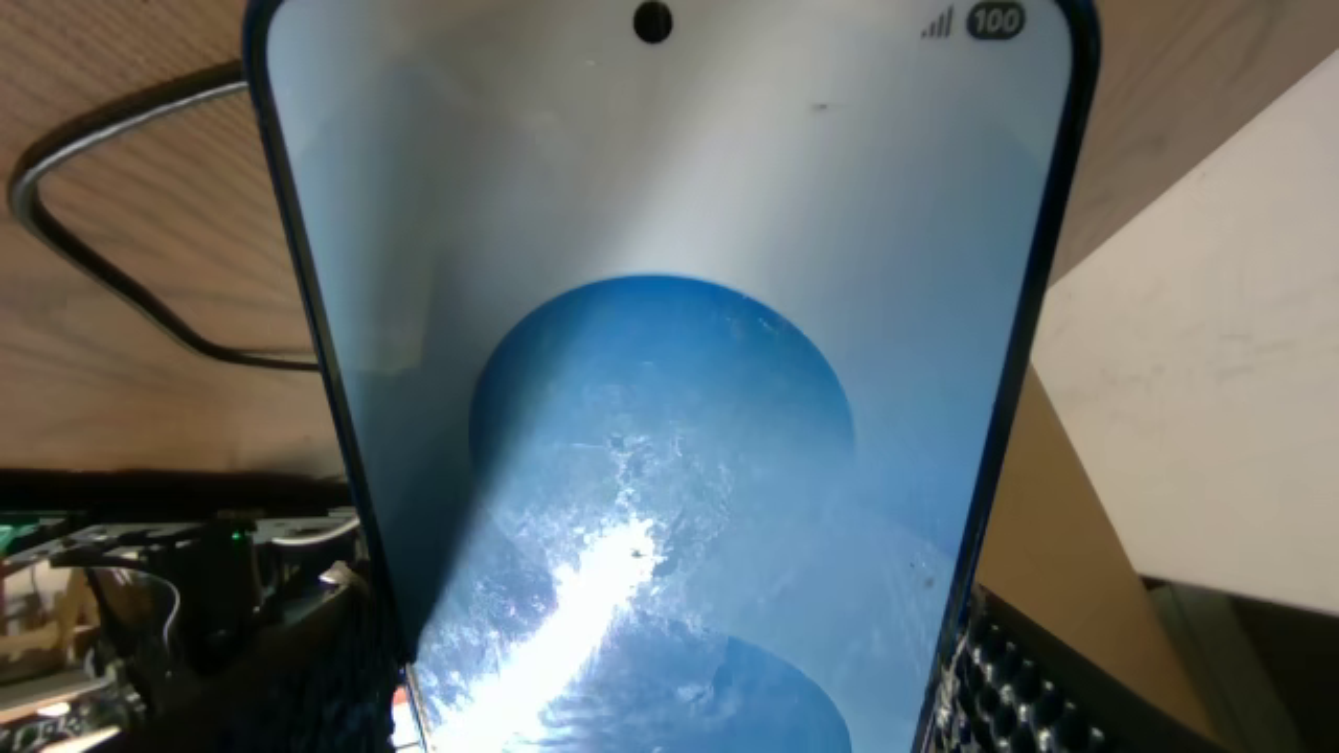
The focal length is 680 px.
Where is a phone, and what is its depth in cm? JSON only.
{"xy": [672, 218], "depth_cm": 6.6}
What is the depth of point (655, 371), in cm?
7.2
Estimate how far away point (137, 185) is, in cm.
18.4
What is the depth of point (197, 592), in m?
0.429
